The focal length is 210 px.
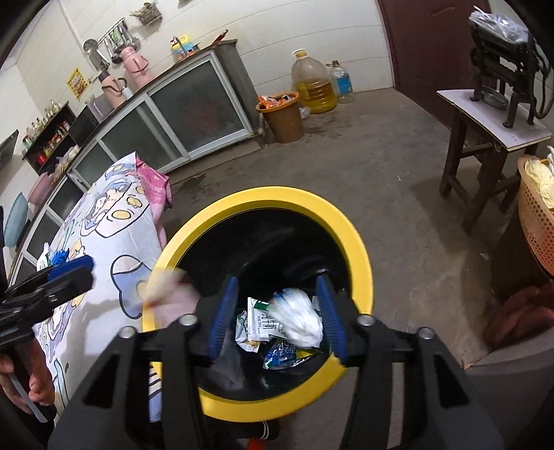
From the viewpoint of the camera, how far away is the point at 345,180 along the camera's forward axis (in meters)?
0.919

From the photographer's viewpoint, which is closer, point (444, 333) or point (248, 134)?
point (444, 333)

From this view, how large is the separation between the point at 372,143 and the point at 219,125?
2.928ft

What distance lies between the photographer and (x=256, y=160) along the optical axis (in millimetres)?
1241

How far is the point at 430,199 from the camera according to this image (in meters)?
0.707

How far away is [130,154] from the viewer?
0.665 metres

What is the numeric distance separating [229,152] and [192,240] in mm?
1150

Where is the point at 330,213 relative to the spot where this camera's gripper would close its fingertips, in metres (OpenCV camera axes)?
(0.058, -0.050, 0.102)

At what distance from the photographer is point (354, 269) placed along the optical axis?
18.6 cm

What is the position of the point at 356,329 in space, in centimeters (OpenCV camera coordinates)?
(3.1, 4.1, 7.4)

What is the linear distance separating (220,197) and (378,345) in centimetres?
115.6

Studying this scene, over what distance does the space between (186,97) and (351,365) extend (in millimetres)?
1333

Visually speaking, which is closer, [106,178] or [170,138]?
[106,178]

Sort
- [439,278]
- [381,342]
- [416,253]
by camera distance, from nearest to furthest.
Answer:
[381,342]
[439,278]
[416,253]

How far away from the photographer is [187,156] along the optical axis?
1279mm

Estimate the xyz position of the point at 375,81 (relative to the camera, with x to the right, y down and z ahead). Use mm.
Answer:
(826, -1217, 1346)

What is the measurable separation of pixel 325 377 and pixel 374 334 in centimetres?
10.7

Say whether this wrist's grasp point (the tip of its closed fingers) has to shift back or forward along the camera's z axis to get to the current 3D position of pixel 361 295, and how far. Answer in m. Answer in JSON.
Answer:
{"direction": "forward", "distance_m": 0.040}

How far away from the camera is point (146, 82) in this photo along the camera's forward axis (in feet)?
3.575

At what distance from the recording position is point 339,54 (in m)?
1.198

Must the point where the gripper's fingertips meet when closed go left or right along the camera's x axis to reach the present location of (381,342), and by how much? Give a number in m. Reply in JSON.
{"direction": "right", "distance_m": 0.037}

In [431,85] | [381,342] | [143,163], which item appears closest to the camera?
[381,342]

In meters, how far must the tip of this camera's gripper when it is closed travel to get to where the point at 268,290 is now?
0.233

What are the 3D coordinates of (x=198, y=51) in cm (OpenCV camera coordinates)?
(-40.1, -89.6, 76.4)

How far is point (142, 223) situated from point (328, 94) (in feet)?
4.785

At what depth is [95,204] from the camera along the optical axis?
445mm

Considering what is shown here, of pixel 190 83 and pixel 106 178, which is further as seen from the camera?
pixel 190 83
